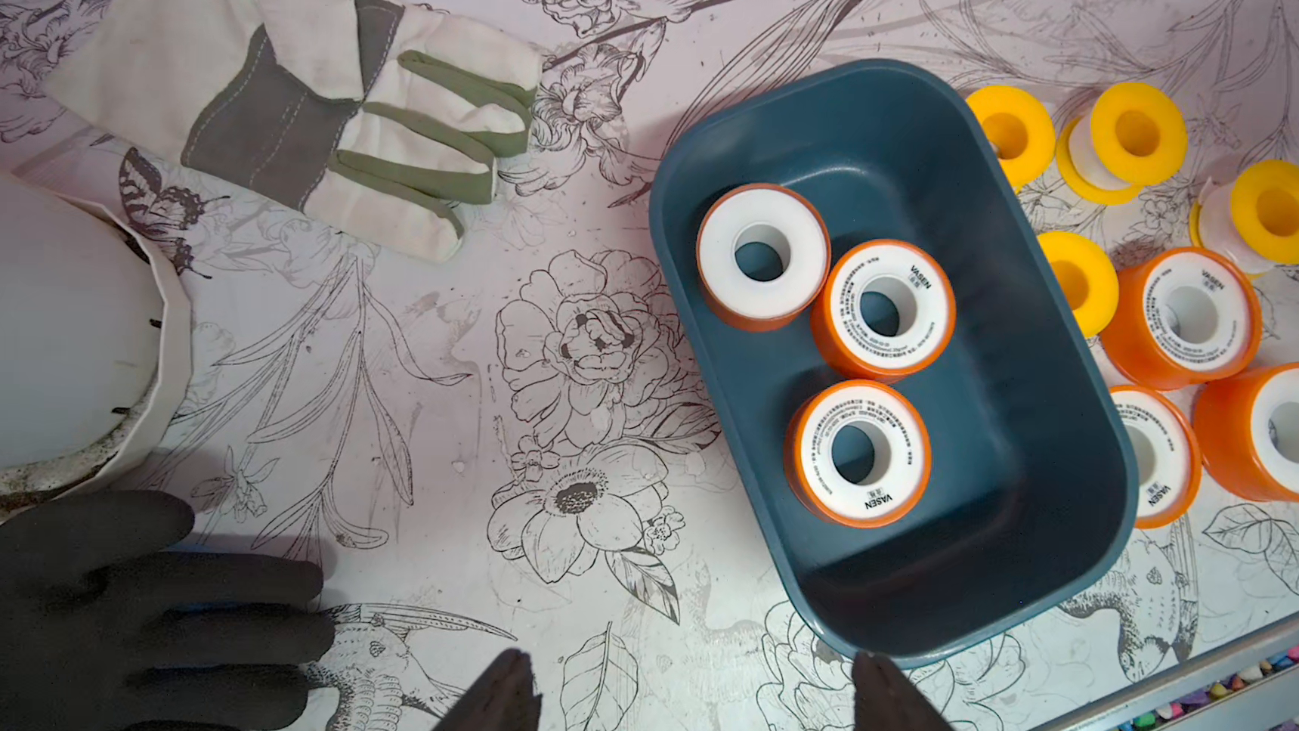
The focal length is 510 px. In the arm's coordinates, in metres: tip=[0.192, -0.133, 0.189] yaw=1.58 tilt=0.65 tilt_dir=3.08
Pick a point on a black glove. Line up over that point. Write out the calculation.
Black glove: pixel (113, 633)
Where the gripper would land: (680, 556)
Gap right in the picture ~ -0.261 m
Gap up in the picture ~ -0.028 m
Picture right, in the arm's axes = (cos(yaw), sin(yaw)) = (cos(1.58), sin(1.58)) = (-0.009, 1.000)
Picture up, in the arm's axes = (-sin(yaw), cos(yaw)) = (-1.000, -0.009)
Move = gap right * picture right + gap up * picture up = -0.261 * (-0.009, 1.000) + (-0.028) * (-1.000, -0.009) = (0.030, -0.261) m
Target = tip + move = (0.192, -0.133) + (0.030, -0.261) = (0.222, -0.394) m
Length of the move = sqrt(0.030**2 + (-0.261)**2) = 0.263 m
Lined up to begin with (within 0.02 m)? 0.263 >= 0.02, so no
